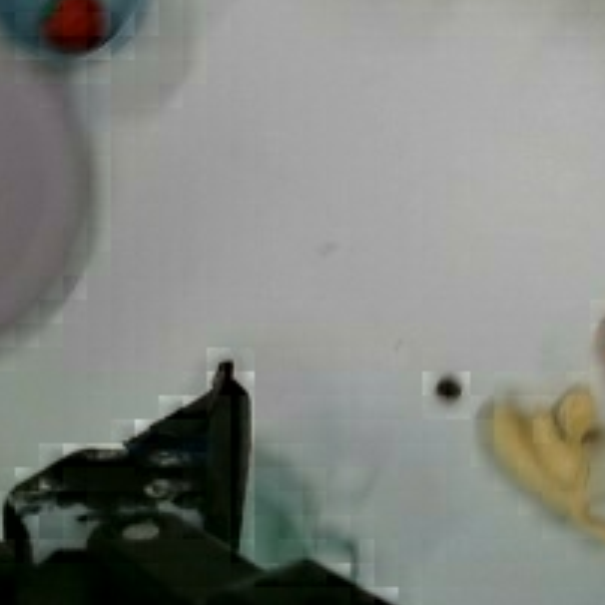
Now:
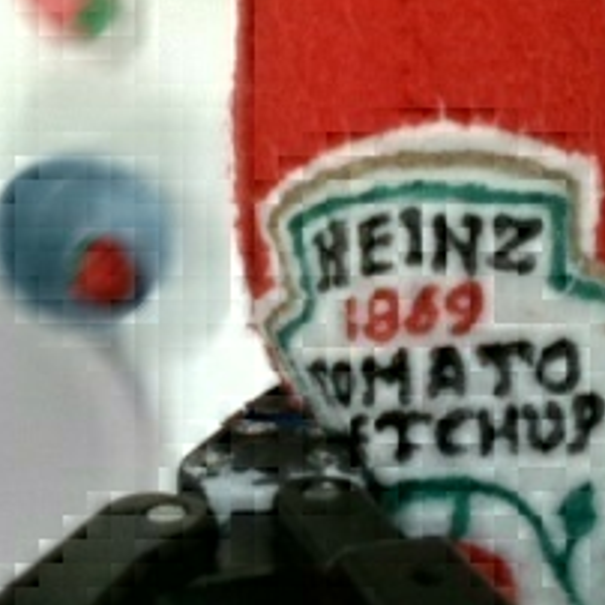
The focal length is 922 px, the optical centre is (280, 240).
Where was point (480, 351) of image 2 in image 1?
out of view
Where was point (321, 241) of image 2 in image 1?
out of view
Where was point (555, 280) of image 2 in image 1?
out of view
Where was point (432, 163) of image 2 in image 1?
out of view
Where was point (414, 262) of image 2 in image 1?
out of view
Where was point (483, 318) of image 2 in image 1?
out of view
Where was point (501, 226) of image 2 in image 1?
out of view
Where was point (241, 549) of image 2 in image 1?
on the gripper
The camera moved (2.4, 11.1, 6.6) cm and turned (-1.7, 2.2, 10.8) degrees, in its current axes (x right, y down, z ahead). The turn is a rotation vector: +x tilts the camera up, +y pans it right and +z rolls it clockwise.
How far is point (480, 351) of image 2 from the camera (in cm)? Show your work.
Same point in image 1: out of view, so can't triangulate
Depth by eye ~ 12.2 cm
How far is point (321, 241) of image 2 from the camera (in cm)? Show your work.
Same point in image 1: out of view, so can't triangulate
Depth by eye ~ 12.4 cm
